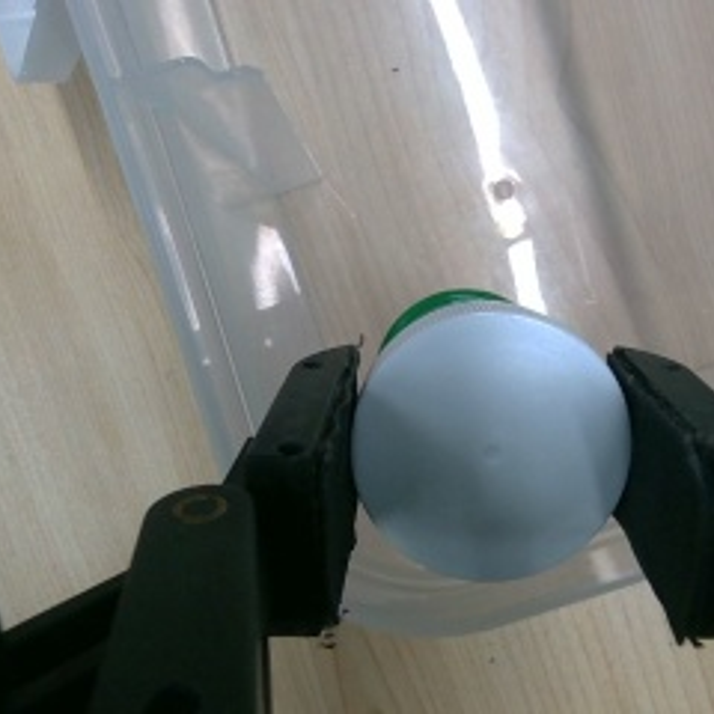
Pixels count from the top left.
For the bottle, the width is 38 millimetres.
